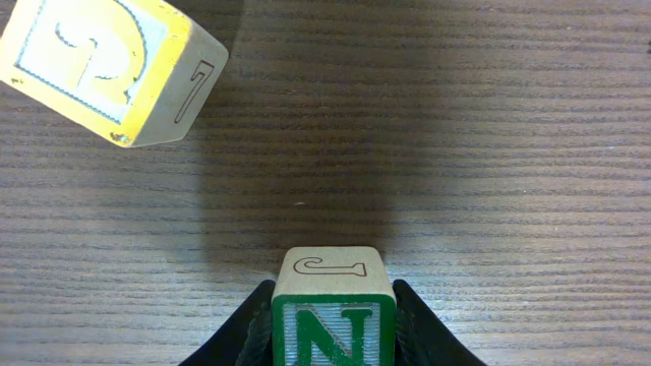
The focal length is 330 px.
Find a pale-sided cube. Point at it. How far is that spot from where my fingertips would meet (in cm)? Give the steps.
Where the fingertips would meet: pixel (324, 300), depth ≈ 9.5 cm
Pale-sided cube: pixel (333, 303), depth ≈ 7.6 cm
Ahead = object depth - fingertip depth = 7.6 - 9.5 = -1.9 cm
Right of the fingertips ≈ 0.2 cm
Down from the fingertips ≈ -0.6 cm
Distance = √(ahead² + right² + down²) = √((-1.9)² + 0.2² + (-0.6)²) = 2.0 cm
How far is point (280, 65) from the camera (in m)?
0.095
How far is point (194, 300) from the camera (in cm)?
10.8
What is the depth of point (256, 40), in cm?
9.4
